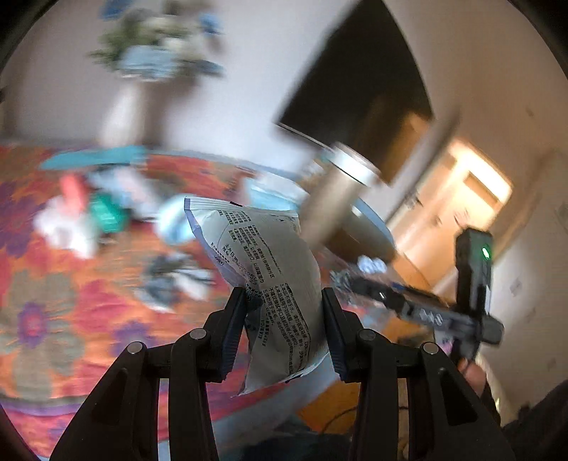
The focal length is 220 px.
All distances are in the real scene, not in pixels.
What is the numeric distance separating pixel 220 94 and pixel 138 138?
248 mm

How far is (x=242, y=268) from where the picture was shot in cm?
10.1

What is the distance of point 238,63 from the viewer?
396 mm

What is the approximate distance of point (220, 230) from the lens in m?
0.11

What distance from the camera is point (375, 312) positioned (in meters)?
0.37

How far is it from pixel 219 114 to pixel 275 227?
50.0 cm

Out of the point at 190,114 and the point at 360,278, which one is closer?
the point at 360,278

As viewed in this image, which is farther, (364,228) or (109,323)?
(364,228)

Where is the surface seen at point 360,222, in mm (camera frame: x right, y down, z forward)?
(221, -39, 586)

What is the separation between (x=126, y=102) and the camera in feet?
0.80

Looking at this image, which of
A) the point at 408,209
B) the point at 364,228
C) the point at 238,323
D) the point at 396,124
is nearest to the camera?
the point at 238,323

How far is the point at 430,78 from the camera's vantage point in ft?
2.48

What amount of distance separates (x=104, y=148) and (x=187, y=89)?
9.35 inches

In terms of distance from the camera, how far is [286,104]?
47.4cm

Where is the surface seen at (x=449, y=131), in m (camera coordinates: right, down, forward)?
(1.503, -0.942, 1.339)

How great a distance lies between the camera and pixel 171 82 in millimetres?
348

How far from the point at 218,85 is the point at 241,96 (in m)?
0.07

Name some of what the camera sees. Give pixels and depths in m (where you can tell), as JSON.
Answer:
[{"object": "wooden floor", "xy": [337, 401]}, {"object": "warmly lit doorway", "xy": [462, 206], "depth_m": 2.682}, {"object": "dark flat screen", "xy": [362, 96], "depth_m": 0.551}]
